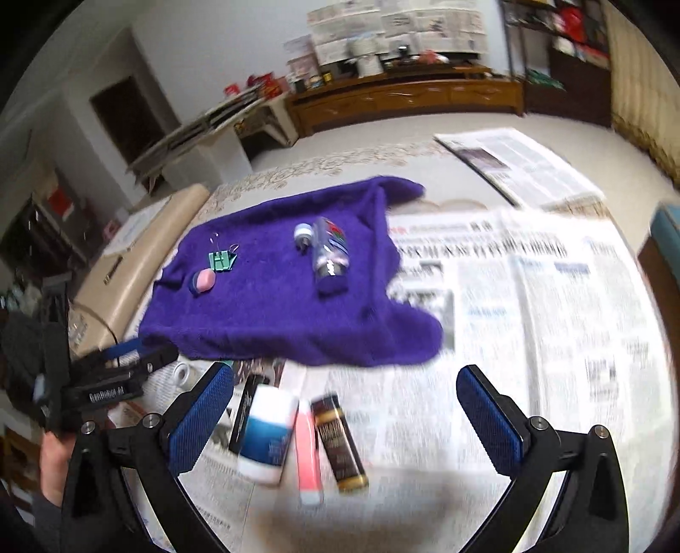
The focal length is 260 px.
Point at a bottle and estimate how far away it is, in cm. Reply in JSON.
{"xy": [331, 256], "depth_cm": 24.6}
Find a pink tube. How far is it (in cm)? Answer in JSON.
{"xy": [305, 432], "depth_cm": 17.7}
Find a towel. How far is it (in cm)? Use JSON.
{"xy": [263, 308], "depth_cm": 27.5}
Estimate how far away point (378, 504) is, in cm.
13.9
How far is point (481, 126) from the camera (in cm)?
129.5
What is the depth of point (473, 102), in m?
1.372
